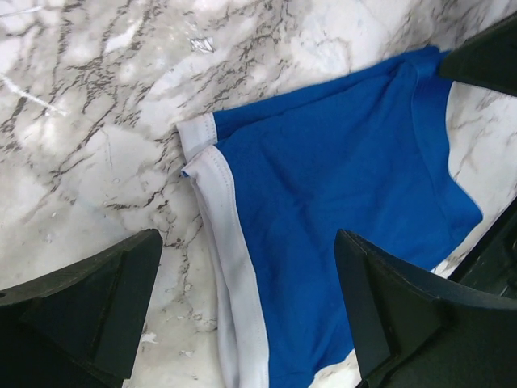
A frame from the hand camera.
Query: What's the straight-line gap from fingertip to the fabric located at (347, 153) (metres)? No need to be exact. Leave out the unit.
Result: 0.10
